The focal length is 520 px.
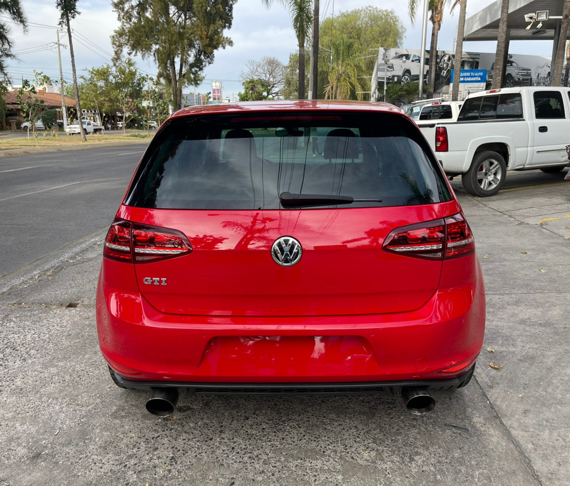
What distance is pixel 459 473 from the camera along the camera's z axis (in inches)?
96.7

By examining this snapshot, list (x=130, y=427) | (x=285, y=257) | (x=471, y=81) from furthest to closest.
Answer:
(x=471, y=81), (x=130, y=427), (x=285, y=257)

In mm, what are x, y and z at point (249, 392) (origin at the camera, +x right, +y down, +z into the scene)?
(-167, 699, 2422)

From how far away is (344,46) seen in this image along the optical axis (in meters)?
46.3

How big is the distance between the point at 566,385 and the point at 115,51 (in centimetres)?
4826

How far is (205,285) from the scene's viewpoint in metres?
2.33

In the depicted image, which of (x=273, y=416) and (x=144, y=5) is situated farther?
(x=144, y=5)

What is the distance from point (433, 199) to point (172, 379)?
1490mm

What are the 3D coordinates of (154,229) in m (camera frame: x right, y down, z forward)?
(-0.59, -0.06, 2.35)

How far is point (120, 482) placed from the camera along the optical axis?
2430 millimetres

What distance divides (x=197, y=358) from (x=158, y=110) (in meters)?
74.1

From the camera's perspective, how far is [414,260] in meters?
2.33

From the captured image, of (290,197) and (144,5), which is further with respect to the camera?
(144,5)

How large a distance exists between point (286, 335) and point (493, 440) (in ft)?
4.27

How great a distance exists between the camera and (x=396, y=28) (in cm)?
7294

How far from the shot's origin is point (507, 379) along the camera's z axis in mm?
3320

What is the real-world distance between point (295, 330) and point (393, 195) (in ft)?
2.50

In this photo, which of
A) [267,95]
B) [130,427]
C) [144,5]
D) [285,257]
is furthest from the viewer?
[267,95]

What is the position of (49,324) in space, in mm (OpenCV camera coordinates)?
(-1945, 673, 4266)

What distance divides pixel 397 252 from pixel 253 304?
69 centimetres

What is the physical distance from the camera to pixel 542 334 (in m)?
3.95

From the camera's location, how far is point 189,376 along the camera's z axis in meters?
2.38

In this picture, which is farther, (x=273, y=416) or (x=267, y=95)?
(x=267, y=95)
